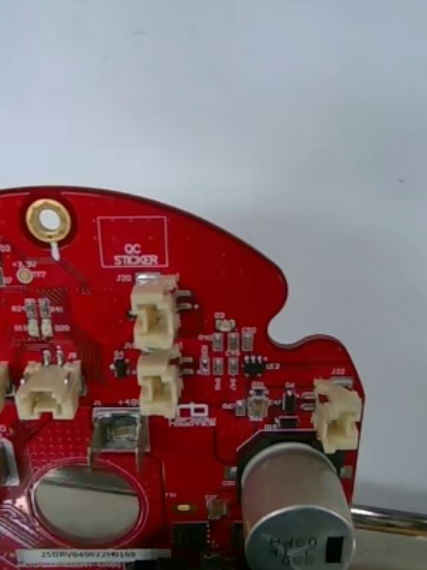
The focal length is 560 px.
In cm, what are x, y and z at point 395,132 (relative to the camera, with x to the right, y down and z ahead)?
(4.9, -4.1, 15.2)

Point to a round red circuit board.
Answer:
[102,413]

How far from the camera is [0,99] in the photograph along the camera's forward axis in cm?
14.6

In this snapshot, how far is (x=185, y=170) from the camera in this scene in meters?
0.155

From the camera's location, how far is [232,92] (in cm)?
14.7

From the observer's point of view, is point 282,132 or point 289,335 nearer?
point 282,132

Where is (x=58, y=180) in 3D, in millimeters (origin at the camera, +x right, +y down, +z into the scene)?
(-43, -29, 155)

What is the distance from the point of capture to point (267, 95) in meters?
0.147

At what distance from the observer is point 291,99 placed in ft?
0.485

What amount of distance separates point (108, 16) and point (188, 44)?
21 mm

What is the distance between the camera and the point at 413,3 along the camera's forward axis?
0.140m

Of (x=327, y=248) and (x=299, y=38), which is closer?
(x=299, y=38)

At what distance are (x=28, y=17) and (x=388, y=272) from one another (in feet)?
0.393

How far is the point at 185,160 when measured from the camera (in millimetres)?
154

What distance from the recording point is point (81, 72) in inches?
5.66

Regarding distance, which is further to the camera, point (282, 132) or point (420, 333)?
point (420, 333)

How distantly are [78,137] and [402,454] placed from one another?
0.154 metres

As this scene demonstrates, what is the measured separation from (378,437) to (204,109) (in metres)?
0.127
